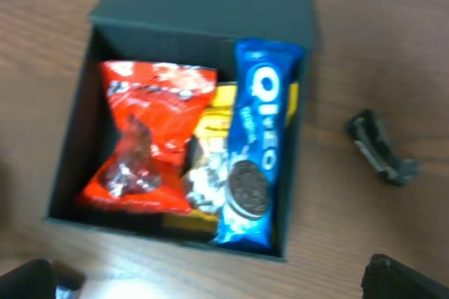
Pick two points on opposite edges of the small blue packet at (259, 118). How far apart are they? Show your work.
True size ≈ 17.2 cm
Edges: (242, 249), (270, 42)
Apparent size = √((270 - 242)² + (249 - 42)²) = 209 px
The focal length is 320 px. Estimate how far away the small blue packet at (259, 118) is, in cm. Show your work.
Distance = focal length × true size / apparent size = 320 × 17.2 / 209 = 26.3 cm
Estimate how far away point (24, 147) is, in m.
0.349
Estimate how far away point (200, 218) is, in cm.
29.9
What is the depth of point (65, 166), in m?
0.270
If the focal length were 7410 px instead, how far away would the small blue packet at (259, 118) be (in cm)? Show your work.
Distance = focal length × true size / apparent size = 7410 × 17.2 / 209 = 609.8 cm
